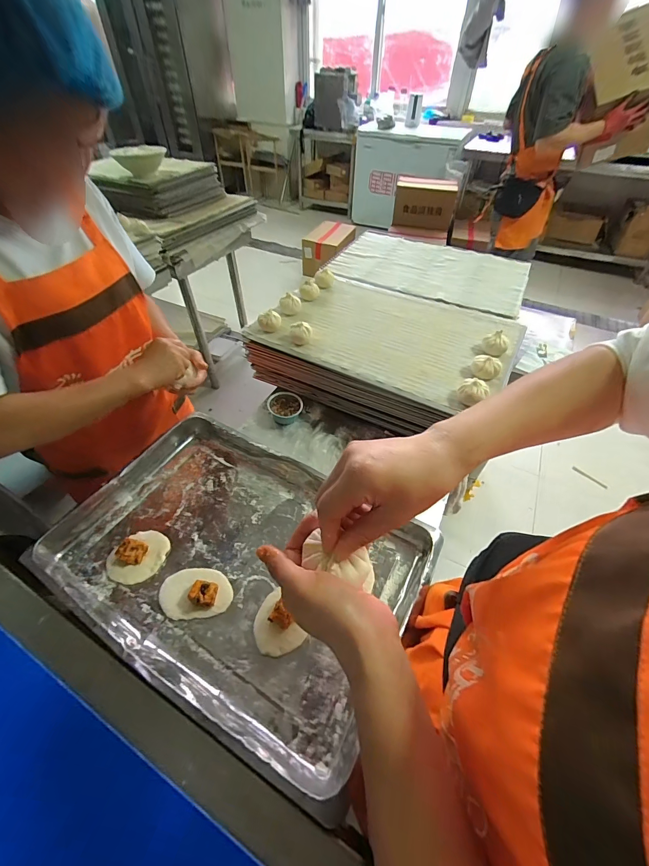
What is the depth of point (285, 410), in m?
0.811
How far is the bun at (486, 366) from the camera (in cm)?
73.4
